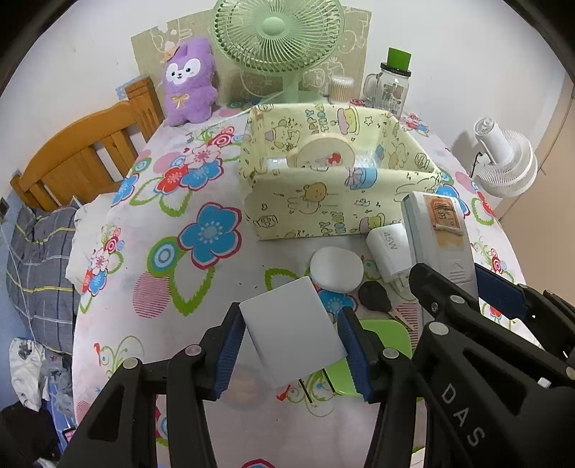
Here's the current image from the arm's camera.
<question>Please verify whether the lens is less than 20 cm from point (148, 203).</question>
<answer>No.</answer>
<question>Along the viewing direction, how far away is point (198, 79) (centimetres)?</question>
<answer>34.0 cm.</answer>
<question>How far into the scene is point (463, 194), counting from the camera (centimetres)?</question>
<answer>29.9 cm.</answer>
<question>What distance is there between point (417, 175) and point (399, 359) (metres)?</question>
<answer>0.168 m.</answer>
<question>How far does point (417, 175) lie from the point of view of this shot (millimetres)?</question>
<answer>169 mm.</answer>
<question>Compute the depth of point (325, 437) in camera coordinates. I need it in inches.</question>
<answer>5.7 in.</answer>
